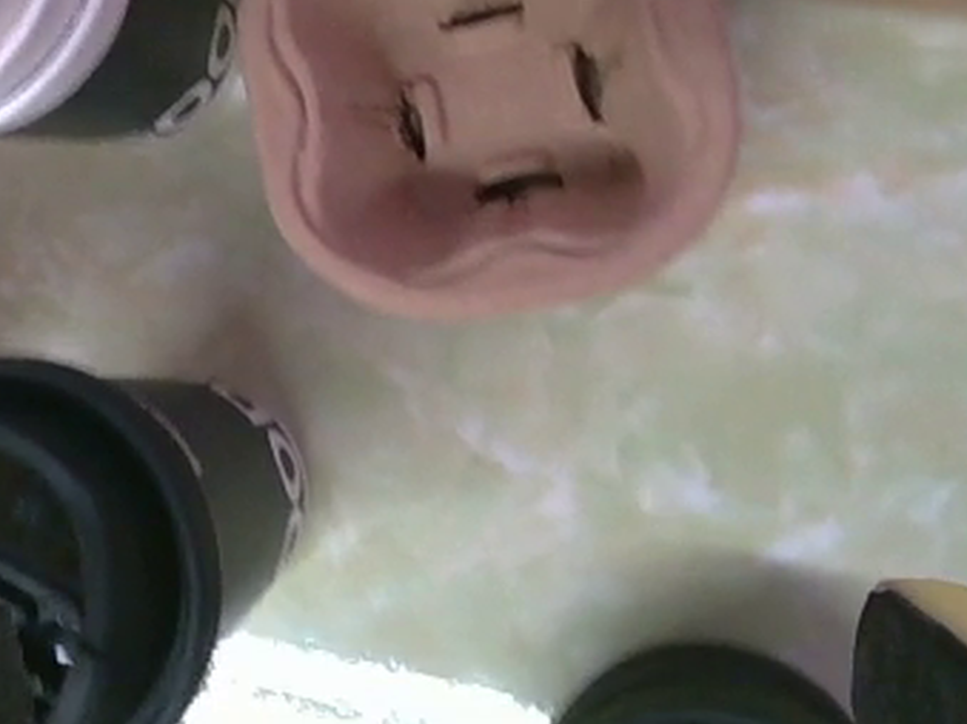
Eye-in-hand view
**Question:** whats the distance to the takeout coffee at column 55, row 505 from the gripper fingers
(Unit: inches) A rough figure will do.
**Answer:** Roughly 5 inches.

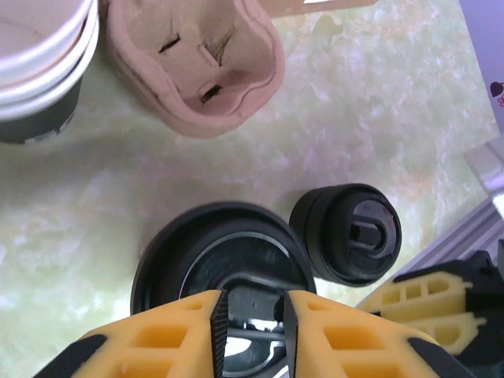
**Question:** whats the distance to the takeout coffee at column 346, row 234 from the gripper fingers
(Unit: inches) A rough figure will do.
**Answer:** Roughly 6 inches.

